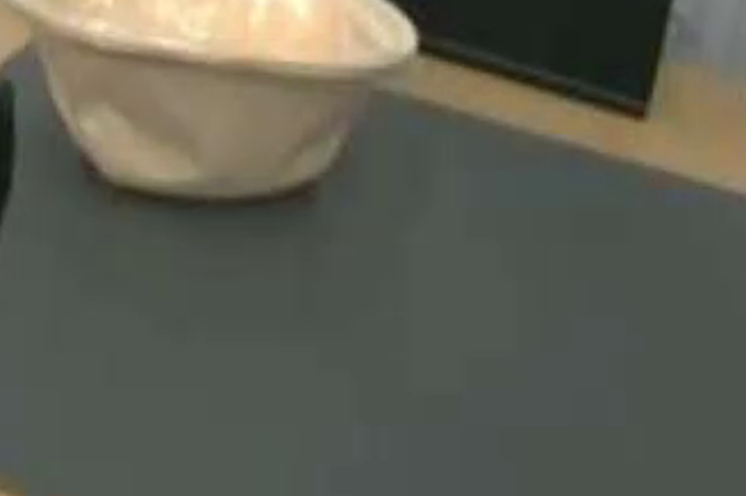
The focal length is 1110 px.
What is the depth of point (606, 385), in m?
0.473
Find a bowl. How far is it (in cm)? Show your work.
Pixel: (201, 55)
Opposite edges: (30, 46), (382, 86)
Size in pixels = √((382 - 30)² + (86 - 46)²) = 354 px
Physical size ≈ 16.2 cm
Distance = focal length · physical size / size in pixels = 1110 · 16.2 / 354 = 50.8 cm
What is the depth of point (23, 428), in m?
0.378
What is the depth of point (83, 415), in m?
0.391
